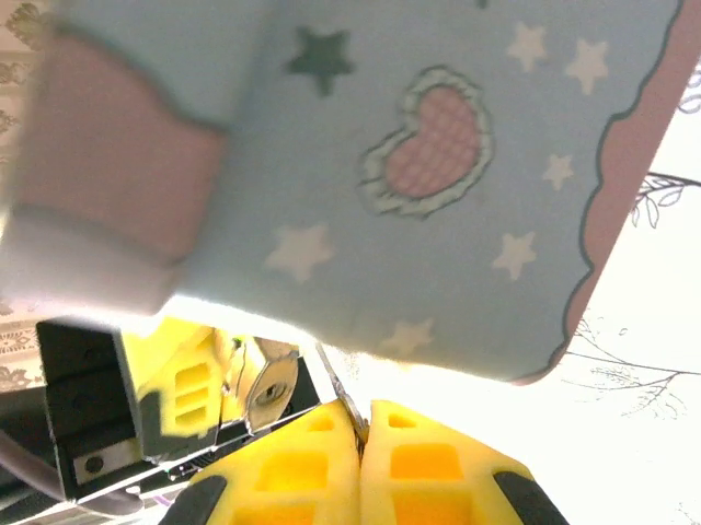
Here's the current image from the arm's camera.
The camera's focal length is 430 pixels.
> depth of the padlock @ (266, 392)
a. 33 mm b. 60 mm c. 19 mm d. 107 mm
d
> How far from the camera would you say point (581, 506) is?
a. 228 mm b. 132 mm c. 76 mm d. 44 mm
b
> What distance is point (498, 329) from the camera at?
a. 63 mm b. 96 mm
a
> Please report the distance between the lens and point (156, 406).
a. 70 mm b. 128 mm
b
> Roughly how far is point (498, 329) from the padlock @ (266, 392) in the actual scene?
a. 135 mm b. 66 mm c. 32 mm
b
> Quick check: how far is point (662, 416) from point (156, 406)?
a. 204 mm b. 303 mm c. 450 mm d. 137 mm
d
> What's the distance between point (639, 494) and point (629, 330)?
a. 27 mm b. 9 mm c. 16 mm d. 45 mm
d
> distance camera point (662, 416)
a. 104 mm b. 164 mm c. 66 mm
a
